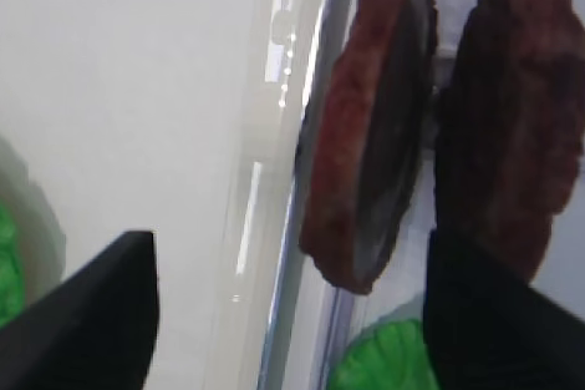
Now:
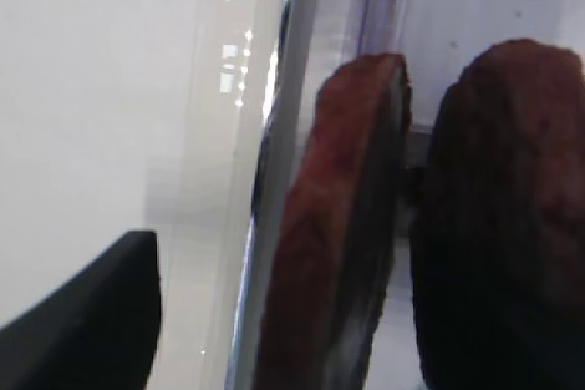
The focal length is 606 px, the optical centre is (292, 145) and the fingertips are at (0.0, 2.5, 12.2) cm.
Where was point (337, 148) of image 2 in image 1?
[373, 23]
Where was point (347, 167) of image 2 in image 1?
[380, 36]
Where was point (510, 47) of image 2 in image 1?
out of view
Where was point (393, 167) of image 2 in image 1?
[421, 83]
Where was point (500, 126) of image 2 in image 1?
[502, 21]
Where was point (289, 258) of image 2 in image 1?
[335, 105]
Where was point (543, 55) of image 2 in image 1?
out of view
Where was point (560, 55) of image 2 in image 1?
out of view
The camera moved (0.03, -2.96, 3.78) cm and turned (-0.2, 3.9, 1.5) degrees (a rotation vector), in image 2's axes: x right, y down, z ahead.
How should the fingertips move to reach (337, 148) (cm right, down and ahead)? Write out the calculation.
Same point in image 1: (373, 23)
Lens distortion: small
Without the rotation = (373, 23) rotated by (0.2, -3.9, -1.5) degrees = (328, 20)
Shift in y = 20 − 148 = -128 px
Pixels from centre = 20 − 145 = -125 px
Depth = (focal length × move down − pixels from centre × move ahead) / shift = (606 × (-2.96) − (-125) × 3.78) / (-128) = (-1793.76 − (-472.5)) / (-128) = -1321.26 / (-128) = 10.3 cm
Right of the camera = (x − centre x) × depth / focal length = (337 − 292) × 10.3 / 606 = 0.8 cm
Down from the camera = (y − centre y) × depth / focal length = (148 − 145) × 10.3 / 606 = 0.1 cm
From the fingertips = (right, down, depth) − fingertips = (0.8, 0.1, 10.3) − (0.0, 2.5, 12.2) = (0.8, -2.4, -1.9) cm
Between the fingers? no
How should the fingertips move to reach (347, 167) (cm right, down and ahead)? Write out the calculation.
Same point in image 1: (380, 36)
Lens distortion: small
Without the rotation = (380, 36) rotated by (0.2, -3.9, -1.5) degrees = (335, 33)
Shift in y = 33 − 167 = -134 px
Pixels from centre = 33 − 145 = -112 px
Depth = (focal length × move down − pixels from centre × move ahead) / shift = (606 × (-2.96) − (-112) × 3.78) / (-134) = (-1793.76 − (-423.36)) / (-134) = -1370.4 / (-134) = 10.2 cm
Right of the camera = (x − centre x) × depth / focal length = (347 − 292) × 10.2 / 606 = 0.9 cm
Down from the camera = (y − centre y) × depth / focal length = (167 − 145) × 10.2 / 606 = 0.4 cm
From the fingertips = (right, down, depth) − fingertips = (0.9, 0.4, 10.2) − (0.0, 2.5, 12.2) = (0.9, -2.1, -2.0) cm
Between the fingers? no
